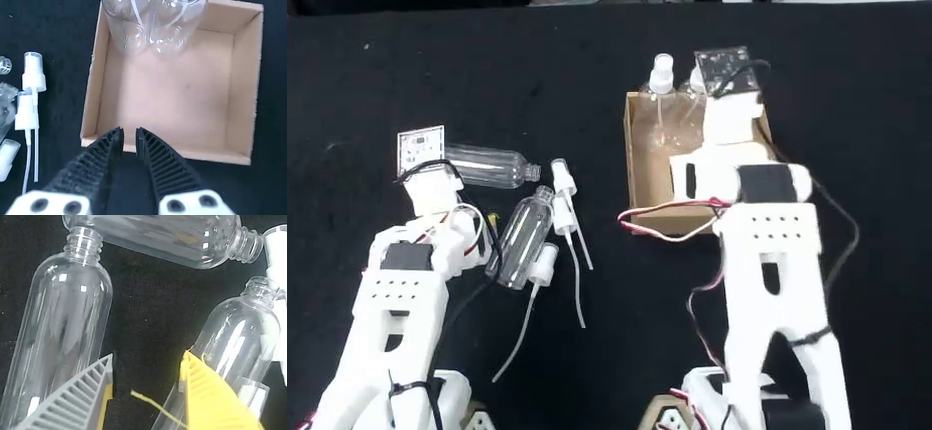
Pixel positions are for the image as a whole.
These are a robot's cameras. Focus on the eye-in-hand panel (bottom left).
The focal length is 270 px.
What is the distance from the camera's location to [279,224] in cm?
18.9

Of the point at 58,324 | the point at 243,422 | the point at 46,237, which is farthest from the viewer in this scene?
the point at 46,237

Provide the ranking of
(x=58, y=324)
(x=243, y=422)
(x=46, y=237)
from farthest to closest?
(x=46, y=237) → (x=58, y=324) → (x=243, y=422)

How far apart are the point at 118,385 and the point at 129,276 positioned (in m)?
0.069

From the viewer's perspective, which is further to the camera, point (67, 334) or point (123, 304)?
point (123, 304)

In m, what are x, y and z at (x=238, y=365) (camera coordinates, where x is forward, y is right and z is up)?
(0.145, 0.050, -0.023)

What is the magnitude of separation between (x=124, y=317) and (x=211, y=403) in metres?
0.088

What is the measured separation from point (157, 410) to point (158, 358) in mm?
32

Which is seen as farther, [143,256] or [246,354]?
[143,256]

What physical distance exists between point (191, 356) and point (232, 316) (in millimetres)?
34

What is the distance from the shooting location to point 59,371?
0.133 m

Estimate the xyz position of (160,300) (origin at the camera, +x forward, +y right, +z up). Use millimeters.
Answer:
(176, 11, 14)

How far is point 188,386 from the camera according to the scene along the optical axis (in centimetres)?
11.2

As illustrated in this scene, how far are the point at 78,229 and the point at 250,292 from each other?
98 mm

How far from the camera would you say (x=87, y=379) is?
113 mm

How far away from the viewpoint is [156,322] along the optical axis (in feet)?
0.573

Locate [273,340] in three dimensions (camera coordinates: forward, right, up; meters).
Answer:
(0.149, 0.071, -0.010)

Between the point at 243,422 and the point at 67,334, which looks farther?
the point at 67,334

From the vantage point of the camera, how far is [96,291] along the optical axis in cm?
13.8

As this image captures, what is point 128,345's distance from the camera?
0.563 feet

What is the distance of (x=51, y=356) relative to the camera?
0.436ft

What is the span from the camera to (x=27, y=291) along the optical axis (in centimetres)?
16.6
